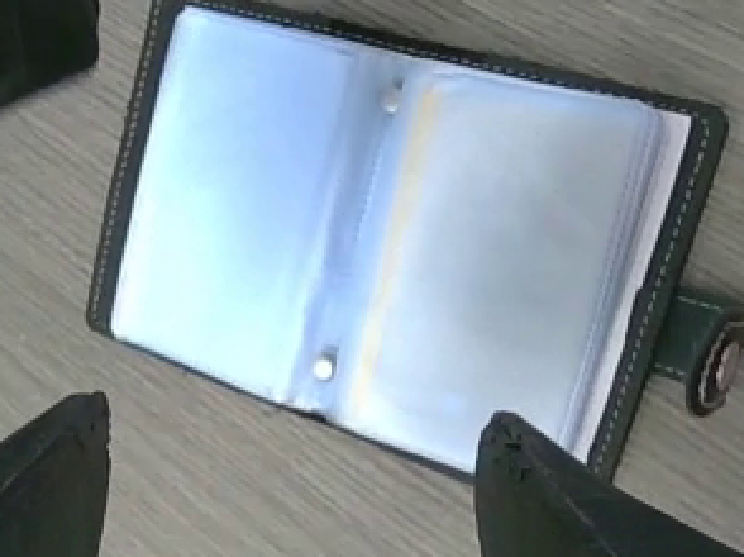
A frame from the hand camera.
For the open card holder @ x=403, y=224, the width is 9.9 centimeters.
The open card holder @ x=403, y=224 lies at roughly 24.7 centimeters from the camera.
